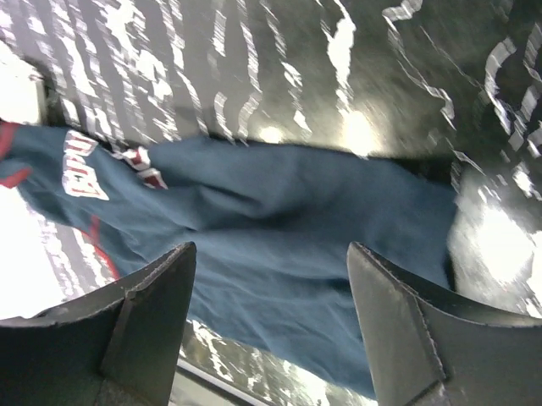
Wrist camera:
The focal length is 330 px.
Can you tell me which is farther away, pixel [232, 332] or pixel [388, 268]?
pixel [232, 332]
How far does the camera sit from pixel [268, 137]? Give it in centimeters. Leave out the unit.
25.4
Need to know the nearer one: pixel [367, 287] or pixel [115, 274].
pixel [367, 287]
Please tell me the depth of pixel [14, 96] as seen from the camera. Give it in centimeters. Leave out the unit.
42.3
Straight-line distance, pixel [388, 268] to pixel [268, 137]? Give it in centimeters. Leave out the unit.
16.9
What's the camera's distance to pixel [113, 189]? Give it in centimeters. Leave out the unit.
37.7
Distance between pixel [113, 189] and pixel [14, 96] please
Give it in centimeters. Leave out the unit.
20.2
